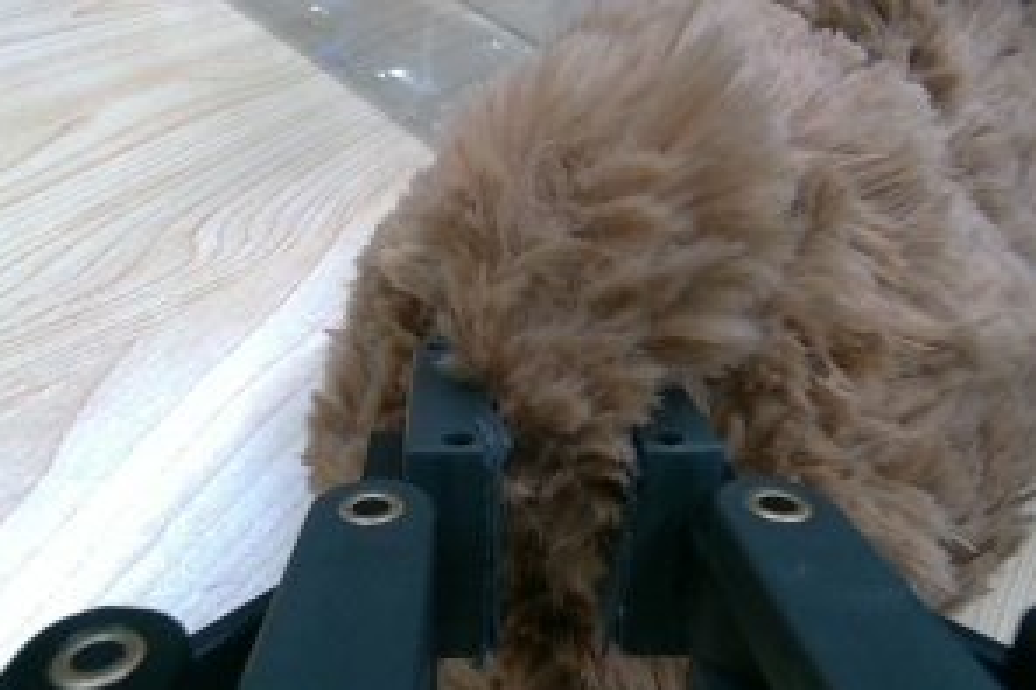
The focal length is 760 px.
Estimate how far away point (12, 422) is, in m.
0.180
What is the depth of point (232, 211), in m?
0.242
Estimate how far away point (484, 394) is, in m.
0.094
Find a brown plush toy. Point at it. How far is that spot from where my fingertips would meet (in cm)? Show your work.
Where the fingertips would meet: pixel (517, 387), depth ≈ 10.8 cm
Brown plush toy: pixel (810, 208), depth ≈ 9.9 cm
Forward = object depth − fingertip depth = 9.9 − 10.8 = -0.9 cm
Right of the fingertips ≈ 3.8 cm
Down from the fingertips ≈ -2.3 cm
Total distance = √(forward² + right² + down²) = √((-0.9)² + 3.8² + (-2.3)²) = 4.5 cm
